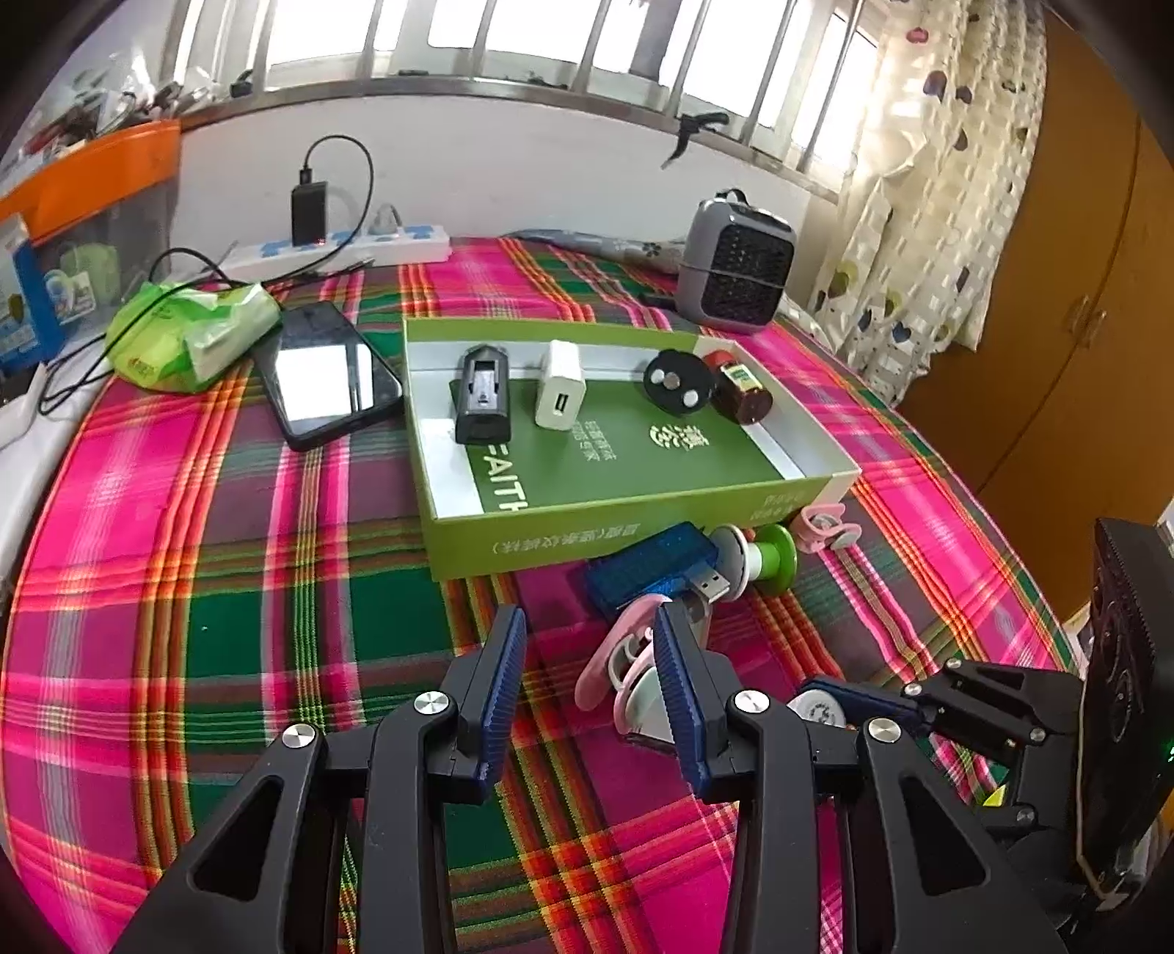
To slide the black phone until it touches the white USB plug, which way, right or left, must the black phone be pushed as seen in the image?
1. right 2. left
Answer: 1. right
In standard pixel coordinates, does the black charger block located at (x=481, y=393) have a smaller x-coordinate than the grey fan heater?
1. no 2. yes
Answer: 2. yes
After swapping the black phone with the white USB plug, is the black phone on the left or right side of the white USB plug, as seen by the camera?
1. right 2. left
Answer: 1. right
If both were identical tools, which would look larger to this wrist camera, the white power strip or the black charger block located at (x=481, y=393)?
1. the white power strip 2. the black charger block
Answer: 2. the black charger block
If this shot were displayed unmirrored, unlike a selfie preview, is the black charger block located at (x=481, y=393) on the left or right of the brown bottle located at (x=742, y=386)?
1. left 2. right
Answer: 1. left
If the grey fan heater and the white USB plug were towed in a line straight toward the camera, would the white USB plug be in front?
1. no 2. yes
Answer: 2. yes
